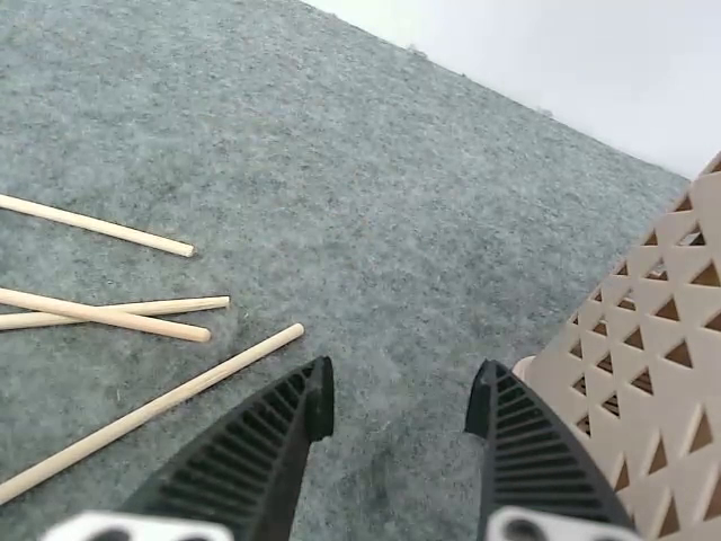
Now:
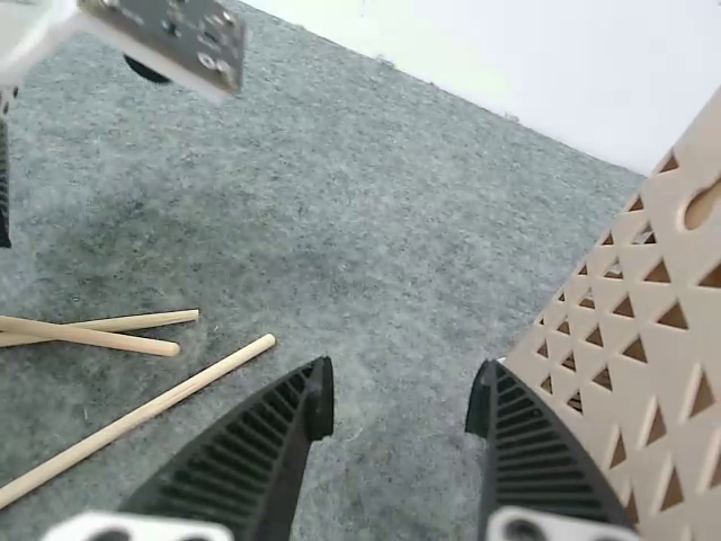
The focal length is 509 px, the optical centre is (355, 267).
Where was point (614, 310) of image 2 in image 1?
[657, 312]
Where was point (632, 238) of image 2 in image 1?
[678, 239]
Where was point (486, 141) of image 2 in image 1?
[518, 135]
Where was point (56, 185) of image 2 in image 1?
[91, 165]
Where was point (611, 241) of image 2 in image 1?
[654, 242]
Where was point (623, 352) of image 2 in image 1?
[666, 356]
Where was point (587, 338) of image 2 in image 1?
[626, 340]
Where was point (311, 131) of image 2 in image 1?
[342, 121]
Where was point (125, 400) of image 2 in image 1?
[157, 383]
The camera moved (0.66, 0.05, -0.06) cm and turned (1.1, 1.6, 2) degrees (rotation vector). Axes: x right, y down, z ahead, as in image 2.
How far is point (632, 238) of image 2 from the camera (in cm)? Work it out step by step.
In image 1: (678, 239)
Lens distortion: small
Without the rotation = (678, 239) rotated by (-1.1, -1.6, -2) degrees = (657, 238)
Disparity in x = 657 - 632 = 25 px
Pixels from centre = 657 - 355 = 302 px
Depth = (focal length * move right - pixels from centre * move ahead) / disparity = (509 * 0.66 - 302 * (-0.06)) / 25 = (335.94 - (-18.12)) / 25 = 354.06 / 25 = 14.2 cm
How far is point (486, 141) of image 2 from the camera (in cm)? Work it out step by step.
In image 1: (518, 135)
Lens distortion: small
Without the rotation = (518, 135) rotated by (-1.1, -1.6, -2) degrees = (497, 141)
Disparity in x = 497 - 486 = 11 px
Pixels from centre = 497 - 355 = 142 px
Depth = (focal length * move right - pixels from centre * move ahead) / disparity = (509 * 0.66 - 142 * (-0.06)) / 11 = (335.94 - (-8.52)) / 11 = 344.46 / 11 = 31.3 cm
